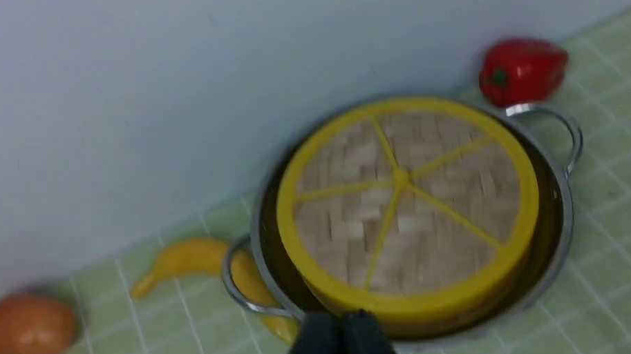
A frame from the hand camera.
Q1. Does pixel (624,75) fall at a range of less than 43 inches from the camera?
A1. yes

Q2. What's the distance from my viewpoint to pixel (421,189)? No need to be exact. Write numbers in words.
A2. nineteen inches

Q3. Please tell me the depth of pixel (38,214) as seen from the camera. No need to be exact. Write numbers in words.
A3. twenty-two inches

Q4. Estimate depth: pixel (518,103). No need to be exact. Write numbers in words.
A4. twenty-five inches

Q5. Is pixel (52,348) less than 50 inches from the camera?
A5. yes

